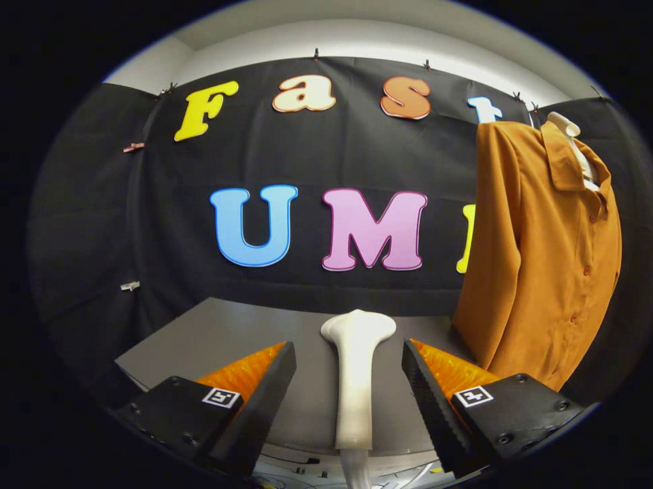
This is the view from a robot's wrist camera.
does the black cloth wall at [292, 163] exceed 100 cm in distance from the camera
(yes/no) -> No.
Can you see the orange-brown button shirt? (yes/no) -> Yes.
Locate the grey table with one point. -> [210, 339]
